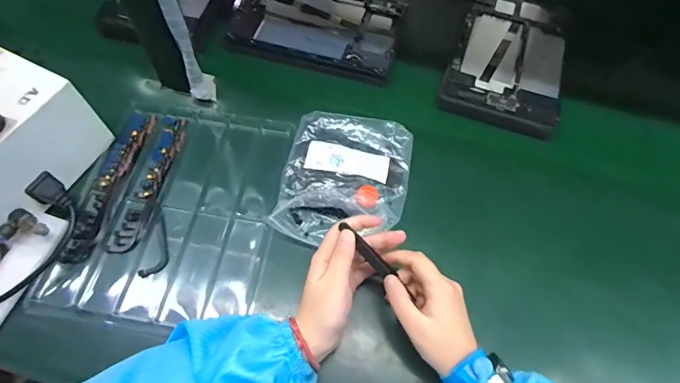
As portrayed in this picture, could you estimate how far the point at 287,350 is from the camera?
0.33 metres

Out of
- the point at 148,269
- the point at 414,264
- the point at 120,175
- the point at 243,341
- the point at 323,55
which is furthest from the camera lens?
the point at 323,55

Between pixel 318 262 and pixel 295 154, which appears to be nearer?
pixel 318 262

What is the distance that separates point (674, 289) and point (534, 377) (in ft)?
0.67

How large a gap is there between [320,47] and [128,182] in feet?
1.02

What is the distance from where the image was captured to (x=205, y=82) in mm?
513

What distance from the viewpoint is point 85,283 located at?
0.41 meters

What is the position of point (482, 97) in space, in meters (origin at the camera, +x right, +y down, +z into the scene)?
(0.188, -0.123, 0.524)

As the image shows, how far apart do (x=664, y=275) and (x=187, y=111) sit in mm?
584

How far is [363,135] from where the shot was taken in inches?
19.58

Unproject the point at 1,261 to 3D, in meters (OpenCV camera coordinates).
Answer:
(-0.348, 0.072, 0.410)

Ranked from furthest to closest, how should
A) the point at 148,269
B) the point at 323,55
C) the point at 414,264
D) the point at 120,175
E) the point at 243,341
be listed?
the point at 323,55, the point at 120,175, the point at 148,269, the point at 414,264, the point at 243,341

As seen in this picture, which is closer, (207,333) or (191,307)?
(207,333)

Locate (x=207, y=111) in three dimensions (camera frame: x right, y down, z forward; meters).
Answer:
(-0.173, -0.104, 0.521)

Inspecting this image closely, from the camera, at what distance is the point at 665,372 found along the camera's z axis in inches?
15.60

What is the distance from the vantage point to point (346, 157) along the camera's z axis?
475mm

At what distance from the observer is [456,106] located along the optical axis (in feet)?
1.74

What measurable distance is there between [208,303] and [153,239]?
97 mm

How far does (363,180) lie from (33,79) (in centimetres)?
35.8

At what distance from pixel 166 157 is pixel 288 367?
299 millimetres

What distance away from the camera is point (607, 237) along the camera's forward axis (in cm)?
45.1

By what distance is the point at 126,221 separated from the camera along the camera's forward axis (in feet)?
1.47

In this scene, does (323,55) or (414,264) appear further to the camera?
(323,55)
